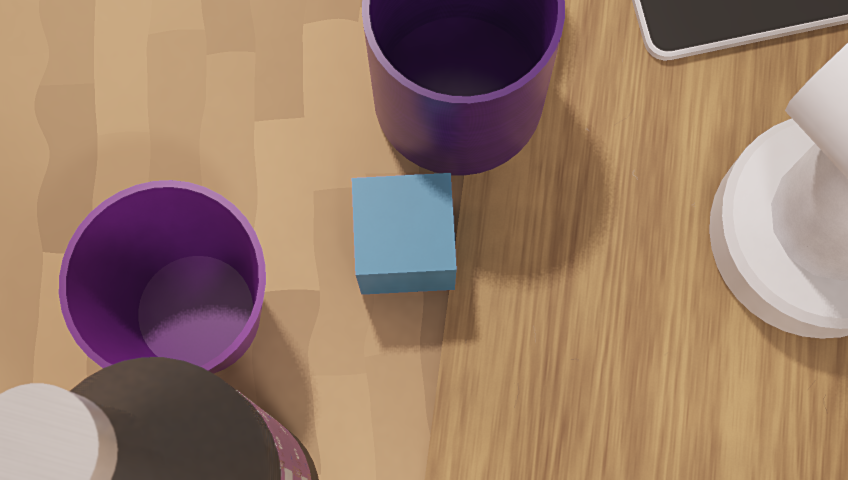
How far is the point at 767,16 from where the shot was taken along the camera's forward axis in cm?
61.3

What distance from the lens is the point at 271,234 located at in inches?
23.58

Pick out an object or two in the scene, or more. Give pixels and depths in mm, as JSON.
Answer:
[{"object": "cup", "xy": [164, 277], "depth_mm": 590}]

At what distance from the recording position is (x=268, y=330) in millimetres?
588

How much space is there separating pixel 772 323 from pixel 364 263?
19.5cm

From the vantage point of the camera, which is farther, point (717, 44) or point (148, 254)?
point (717, 44)

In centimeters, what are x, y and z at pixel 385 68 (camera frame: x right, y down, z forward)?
(-1.6, -7.1, 50.7)

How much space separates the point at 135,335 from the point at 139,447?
26.5 cm

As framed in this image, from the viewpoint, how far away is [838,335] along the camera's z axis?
57.2 cm

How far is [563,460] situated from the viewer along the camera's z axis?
56.9 cm

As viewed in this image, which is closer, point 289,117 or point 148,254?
point 148,254

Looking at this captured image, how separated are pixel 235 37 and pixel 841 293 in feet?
1.048

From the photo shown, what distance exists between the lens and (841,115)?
42.0cm

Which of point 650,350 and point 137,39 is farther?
point 137,39

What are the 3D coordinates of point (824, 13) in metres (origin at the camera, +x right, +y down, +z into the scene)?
(0.200, -0.113, 0.613)

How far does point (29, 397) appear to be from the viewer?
0.280m

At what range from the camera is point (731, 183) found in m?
0.566

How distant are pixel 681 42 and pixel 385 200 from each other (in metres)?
0.176
